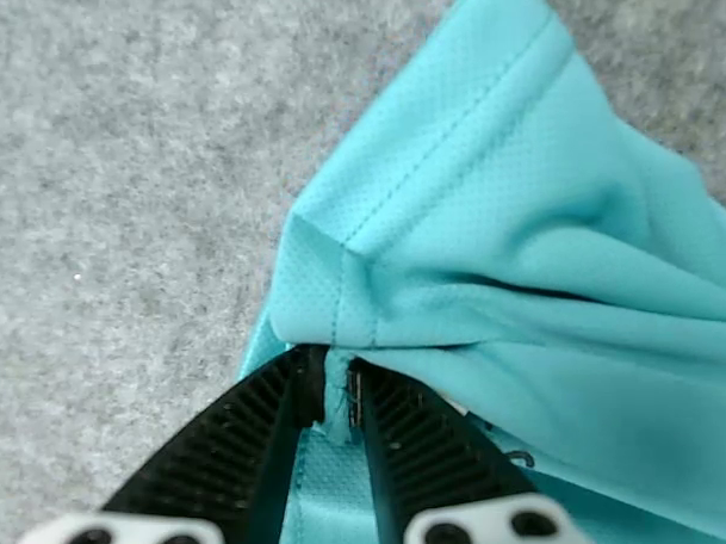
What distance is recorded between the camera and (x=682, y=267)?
0.354 ft

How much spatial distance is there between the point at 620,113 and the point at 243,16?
3.16 inches

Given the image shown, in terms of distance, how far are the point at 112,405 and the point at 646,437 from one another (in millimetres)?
119

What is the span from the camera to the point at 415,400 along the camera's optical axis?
0.10 m

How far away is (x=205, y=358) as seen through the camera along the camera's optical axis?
0.13 m

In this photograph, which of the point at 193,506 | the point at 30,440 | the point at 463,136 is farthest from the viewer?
the point at 30,440

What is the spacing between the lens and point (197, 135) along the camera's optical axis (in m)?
0.12

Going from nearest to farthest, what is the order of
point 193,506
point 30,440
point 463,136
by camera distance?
point 193,506, point 463,136, point 30,440

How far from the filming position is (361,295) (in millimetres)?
108

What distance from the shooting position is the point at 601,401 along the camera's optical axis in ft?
0.36

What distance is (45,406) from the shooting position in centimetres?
13.2

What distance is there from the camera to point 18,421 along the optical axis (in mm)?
134

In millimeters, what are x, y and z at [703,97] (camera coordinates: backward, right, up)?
(-109, 68, 35)

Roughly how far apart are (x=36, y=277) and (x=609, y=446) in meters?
0.13

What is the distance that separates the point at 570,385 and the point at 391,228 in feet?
0.16

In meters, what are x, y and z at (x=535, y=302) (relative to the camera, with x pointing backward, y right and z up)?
(-0.108, 0.034, -0.006)

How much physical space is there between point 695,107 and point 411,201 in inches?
2.39

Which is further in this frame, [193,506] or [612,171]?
[612,171]

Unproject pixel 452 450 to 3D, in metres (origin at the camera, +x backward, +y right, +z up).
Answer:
(-0.085, 0.014, -0.028)

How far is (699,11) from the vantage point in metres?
0.11

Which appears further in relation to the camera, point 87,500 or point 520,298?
point 87,500

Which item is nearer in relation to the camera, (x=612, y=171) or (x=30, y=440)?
(x=612, y=171)
